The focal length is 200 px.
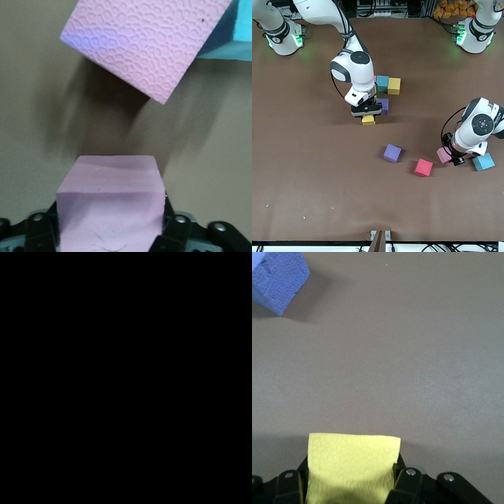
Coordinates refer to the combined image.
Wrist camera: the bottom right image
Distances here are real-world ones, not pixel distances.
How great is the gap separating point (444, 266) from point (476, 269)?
0.116 ft

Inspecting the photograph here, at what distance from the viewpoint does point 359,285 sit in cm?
21.7

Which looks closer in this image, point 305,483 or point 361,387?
point 305,483

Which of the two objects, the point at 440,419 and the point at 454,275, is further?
the point at 454,275

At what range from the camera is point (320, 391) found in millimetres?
193

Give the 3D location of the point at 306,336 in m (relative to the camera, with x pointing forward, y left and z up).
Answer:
(0.204, 0.073, 0.042)

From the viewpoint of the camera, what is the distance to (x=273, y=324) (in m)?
0.20

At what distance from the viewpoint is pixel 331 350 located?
202 millimetres

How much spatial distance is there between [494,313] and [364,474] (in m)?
0.21

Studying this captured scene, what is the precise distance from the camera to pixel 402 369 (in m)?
0.20

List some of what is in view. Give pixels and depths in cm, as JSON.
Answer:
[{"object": "purple block", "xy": [263, 278], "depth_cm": 16.2}]

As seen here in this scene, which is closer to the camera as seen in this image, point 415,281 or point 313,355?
point 313,355

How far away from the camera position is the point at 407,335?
20.9 centimetres

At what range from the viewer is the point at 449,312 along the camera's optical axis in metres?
0.22

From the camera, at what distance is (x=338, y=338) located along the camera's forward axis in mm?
205

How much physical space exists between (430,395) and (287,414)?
5.42 inches

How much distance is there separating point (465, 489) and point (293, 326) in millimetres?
199

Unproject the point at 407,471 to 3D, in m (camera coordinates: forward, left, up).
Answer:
(0.114, -0.017, -0.053)
